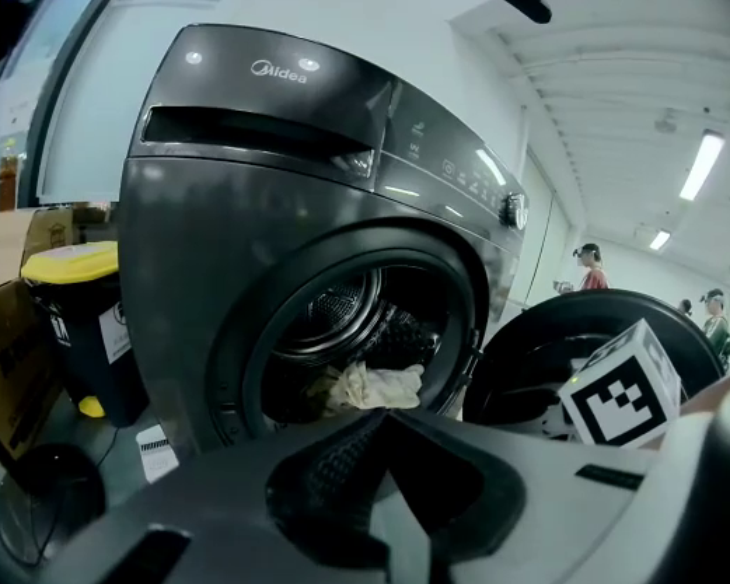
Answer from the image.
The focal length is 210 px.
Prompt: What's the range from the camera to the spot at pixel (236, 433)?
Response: Looks like 20.7 cm.

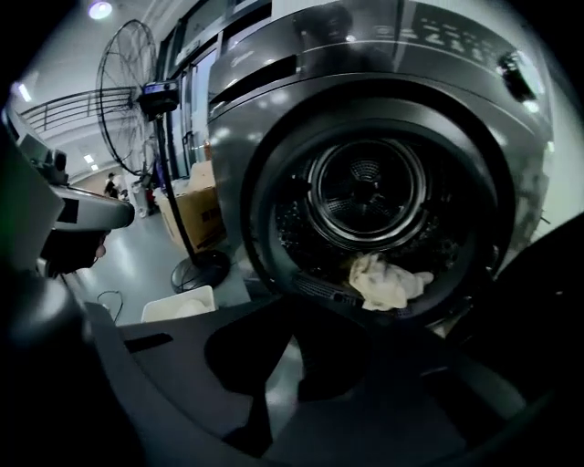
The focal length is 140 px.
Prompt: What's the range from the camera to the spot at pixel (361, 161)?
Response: Looks like 52.5 cm.

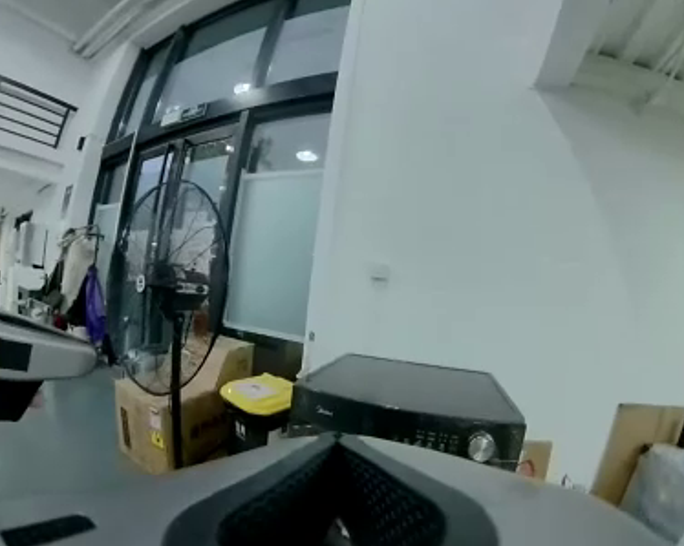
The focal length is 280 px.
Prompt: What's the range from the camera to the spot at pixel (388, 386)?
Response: Looks like 73.9 cm.

